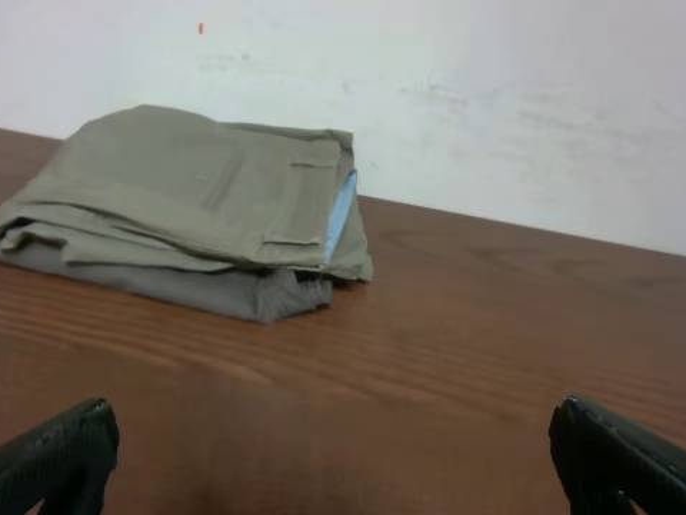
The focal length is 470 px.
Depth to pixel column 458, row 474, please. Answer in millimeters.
286 mm.
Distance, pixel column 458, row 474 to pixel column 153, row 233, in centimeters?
29 cm.
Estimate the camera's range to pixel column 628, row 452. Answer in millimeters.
74 mm.
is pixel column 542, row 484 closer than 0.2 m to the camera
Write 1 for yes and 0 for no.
0
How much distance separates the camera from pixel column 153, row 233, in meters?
0.37 m.
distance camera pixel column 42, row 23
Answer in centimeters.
53 cm.
